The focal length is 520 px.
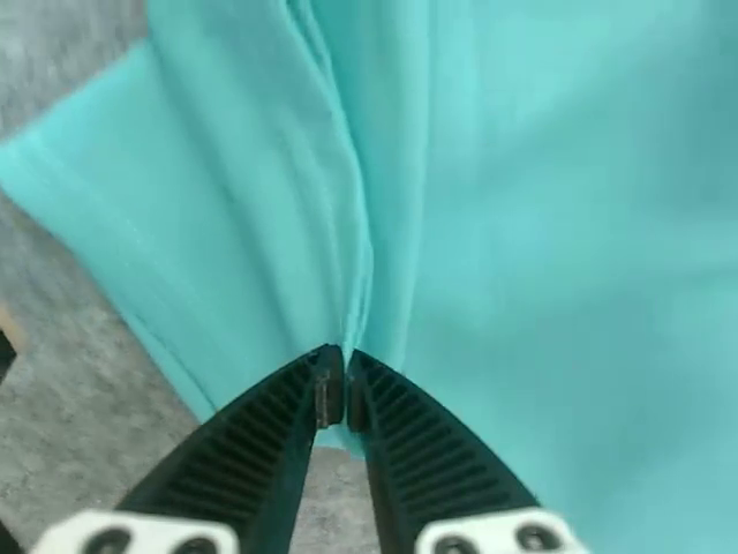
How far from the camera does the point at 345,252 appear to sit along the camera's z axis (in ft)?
0.455

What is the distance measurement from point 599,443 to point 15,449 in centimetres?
20.6

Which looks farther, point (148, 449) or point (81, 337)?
point (148, 449)

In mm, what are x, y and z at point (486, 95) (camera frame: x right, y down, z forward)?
(26, -44, 127)

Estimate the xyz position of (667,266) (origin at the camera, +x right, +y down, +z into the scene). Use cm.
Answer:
(8.1, -0.3, 14.7)

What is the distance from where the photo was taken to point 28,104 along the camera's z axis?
0.126 meters

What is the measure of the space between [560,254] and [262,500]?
0.102 metres

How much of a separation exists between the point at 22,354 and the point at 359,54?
141mm

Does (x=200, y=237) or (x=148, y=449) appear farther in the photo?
(x=148, y=449)

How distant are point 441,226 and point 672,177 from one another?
0.062 m

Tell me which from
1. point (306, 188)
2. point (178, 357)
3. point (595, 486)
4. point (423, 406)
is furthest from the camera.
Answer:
point (595, 486)

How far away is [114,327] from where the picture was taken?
0.160m

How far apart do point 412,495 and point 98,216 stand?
106 millimetres

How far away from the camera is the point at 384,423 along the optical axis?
0.343 feet

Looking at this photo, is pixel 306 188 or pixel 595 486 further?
pixel 595 486

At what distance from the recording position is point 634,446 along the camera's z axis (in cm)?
17.3

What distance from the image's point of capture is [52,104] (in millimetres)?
125

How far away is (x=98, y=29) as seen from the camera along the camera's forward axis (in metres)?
0.117

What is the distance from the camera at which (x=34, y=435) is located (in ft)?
0.606

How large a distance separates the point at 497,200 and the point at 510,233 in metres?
0.010

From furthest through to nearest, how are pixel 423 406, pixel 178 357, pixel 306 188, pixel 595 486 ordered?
pixel 595 486
pixel 178 357
pixel 306 188
pixel 423 406

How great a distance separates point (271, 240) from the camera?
0.137 metres

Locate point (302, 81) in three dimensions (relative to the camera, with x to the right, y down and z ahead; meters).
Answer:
(-0.018, -0.046, 0.121)
